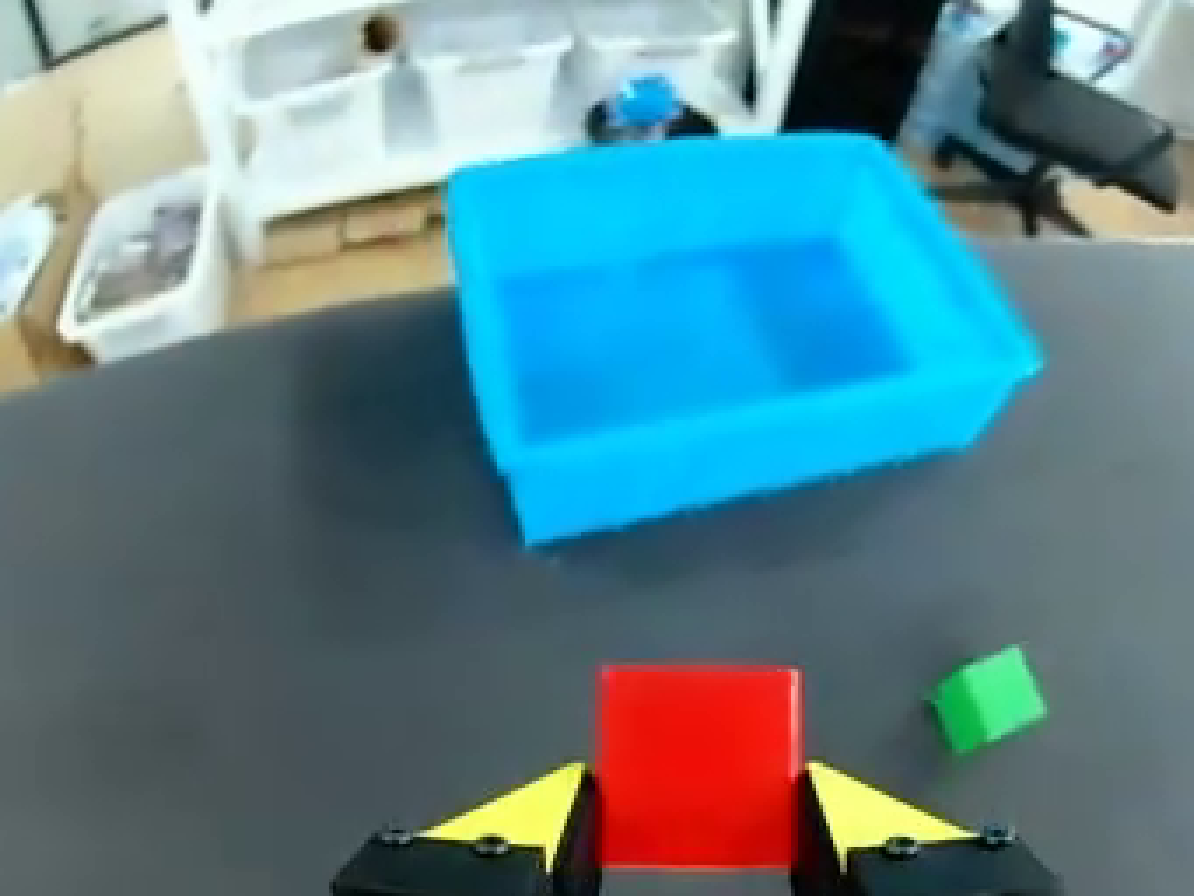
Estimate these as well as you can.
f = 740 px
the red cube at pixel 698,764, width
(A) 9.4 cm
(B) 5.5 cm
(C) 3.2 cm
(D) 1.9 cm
(C) 3.2 cm
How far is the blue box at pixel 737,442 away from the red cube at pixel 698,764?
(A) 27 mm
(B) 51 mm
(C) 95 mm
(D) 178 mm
(D) 178 mm
